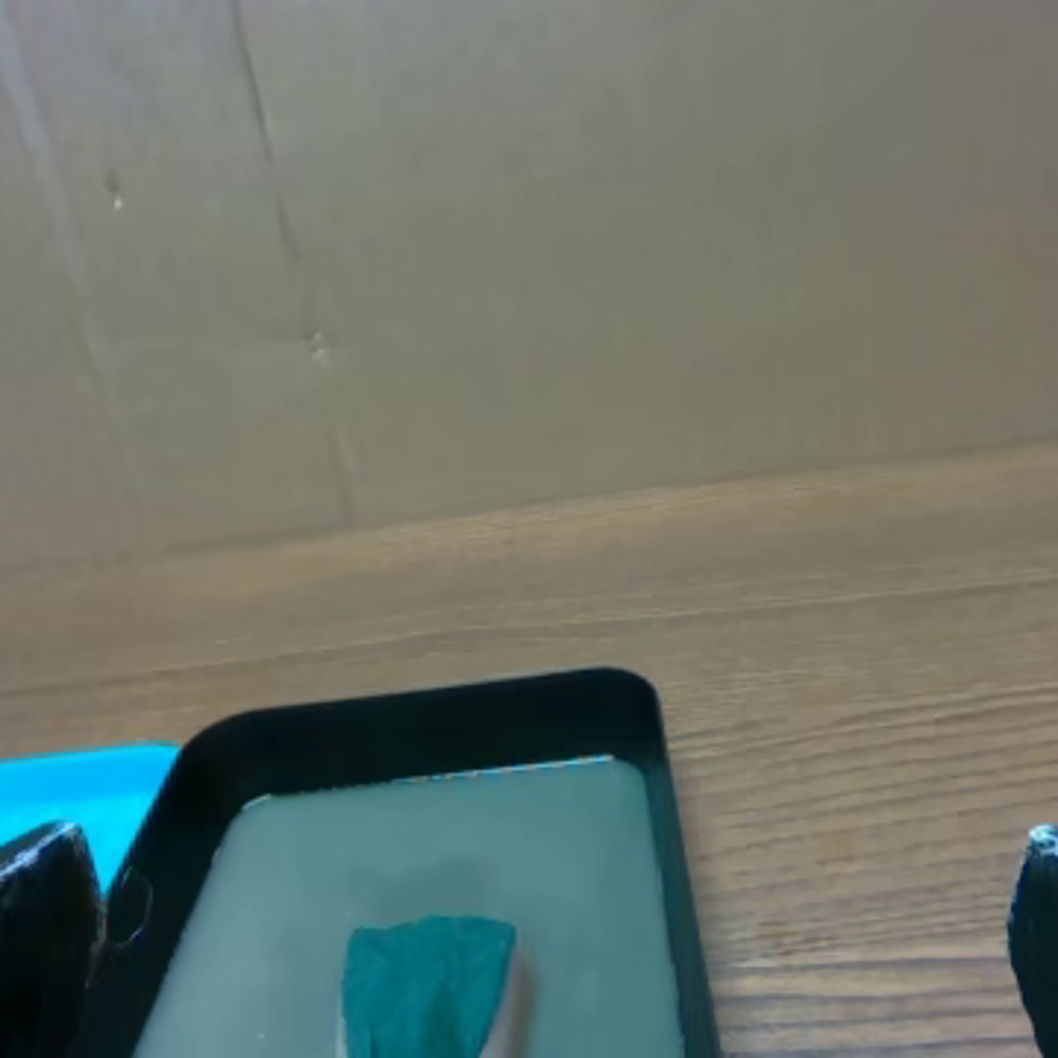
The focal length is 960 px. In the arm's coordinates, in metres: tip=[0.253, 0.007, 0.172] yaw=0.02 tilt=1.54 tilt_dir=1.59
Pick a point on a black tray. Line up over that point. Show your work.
Black tray: at (574, 715)
Going straight down, the gripper lands: below the picture
Gap right in the picture ≈ -0.015 m
Gap up in the picture ≈ 0.236 m
Picture right, in the arm's axes = (cos(yaw), sin(yaw)) = (cos(0.02), sin(0.02)) = (1.000, 0.020)
Picture up, in the arm's axes = (-sin(yaw), cos(yaw)) = (-0.020, 1.000)
Move = gap right × picture right + gap up × picture up = -0.015 × (1.000, 0.020) + 0.236 × (-0.020, 1.000) = (-0.020, 0.236) m
New position = tip + move = (0.253, 0.007) + (-0.020, 0.236) = (0.233, 0.243) m
Length of the move = √((-0.020)² + 0.236²) = 0.237 m
Lined up already (within 0.02 m)? 0.237 ≥ 0.02, so no
